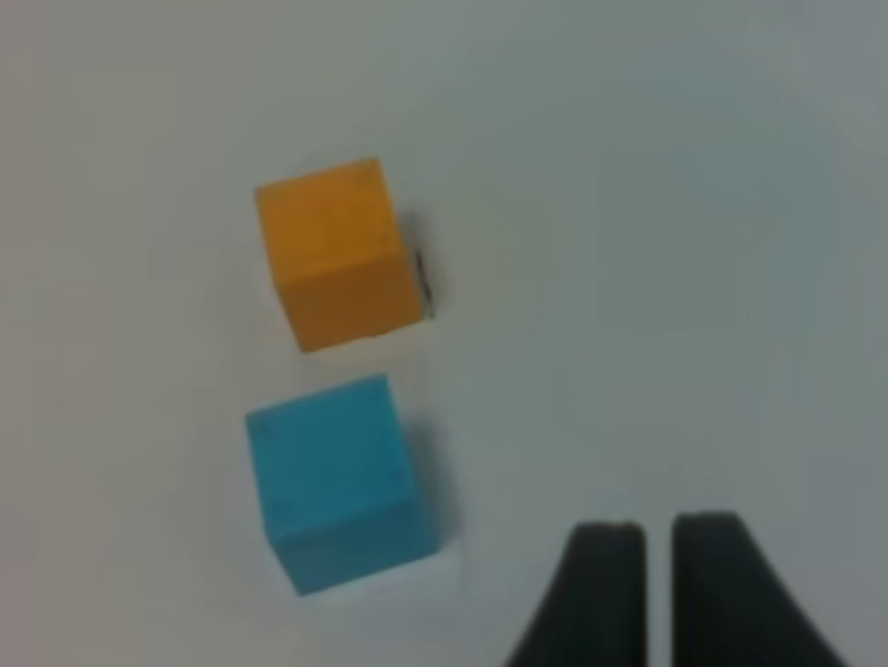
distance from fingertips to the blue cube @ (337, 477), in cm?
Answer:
24.9 centimetres
